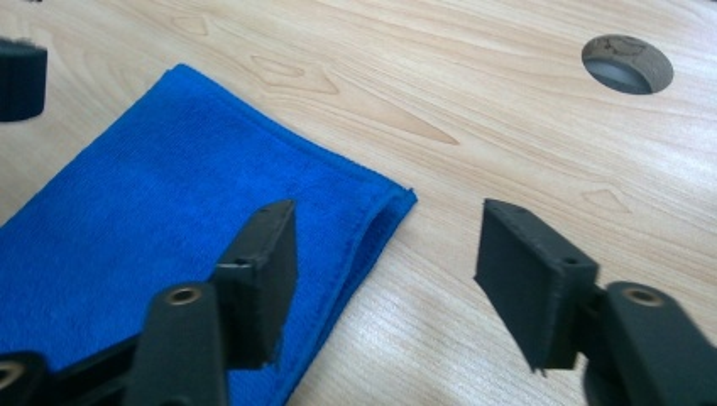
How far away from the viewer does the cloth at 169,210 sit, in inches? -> 6.5
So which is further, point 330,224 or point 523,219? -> point 330,224
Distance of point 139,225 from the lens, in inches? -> 6.4
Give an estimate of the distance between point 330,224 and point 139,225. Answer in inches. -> 3.3
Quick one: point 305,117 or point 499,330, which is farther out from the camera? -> point 305,117
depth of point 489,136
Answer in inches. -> 7.5
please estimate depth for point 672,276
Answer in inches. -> 6.1
